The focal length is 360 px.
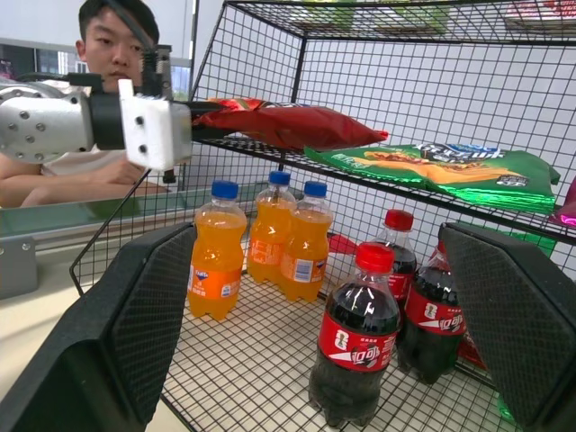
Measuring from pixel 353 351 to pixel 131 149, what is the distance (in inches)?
8.93

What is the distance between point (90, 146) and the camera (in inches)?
10.67

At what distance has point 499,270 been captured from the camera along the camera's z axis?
75 millimetres

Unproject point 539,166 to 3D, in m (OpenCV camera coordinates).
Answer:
(0.178, -0.034, 0.249)

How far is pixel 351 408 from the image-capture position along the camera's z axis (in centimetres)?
30.0

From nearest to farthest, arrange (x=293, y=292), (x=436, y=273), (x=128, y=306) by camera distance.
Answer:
1. (x=128, y=306)
2. (x=436, y=273)
3. (x=293, y=292)

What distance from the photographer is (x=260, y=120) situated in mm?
290

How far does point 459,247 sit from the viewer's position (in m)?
0.092

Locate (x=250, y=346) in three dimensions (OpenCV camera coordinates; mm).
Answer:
(-38, 142, 386)

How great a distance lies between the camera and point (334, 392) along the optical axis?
0.299 meters

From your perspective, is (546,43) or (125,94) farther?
(546,43)

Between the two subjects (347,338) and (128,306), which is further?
(347,338)

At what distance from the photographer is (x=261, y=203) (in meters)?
0.483

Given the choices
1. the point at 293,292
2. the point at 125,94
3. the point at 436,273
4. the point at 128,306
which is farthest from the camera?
the point at 293,292

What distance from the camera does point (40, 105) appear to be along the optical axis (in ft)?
0.799

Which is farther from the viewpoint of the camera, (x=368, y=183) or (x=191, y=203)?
(x=191, y=203)

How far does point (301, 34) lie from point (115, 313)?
0.514 meters

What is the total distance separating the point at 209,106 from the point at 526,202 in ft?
0.765

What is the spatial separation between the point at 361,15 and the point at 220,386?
16.02 inches

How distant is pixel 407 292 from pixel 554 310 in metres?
0.344

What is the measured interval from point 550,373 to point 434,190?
156mm

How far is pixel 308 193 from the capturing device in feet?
1.478

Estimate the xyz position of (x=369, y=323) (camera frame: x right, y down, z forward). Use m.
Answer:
(0.066, 0.085, 0.280)
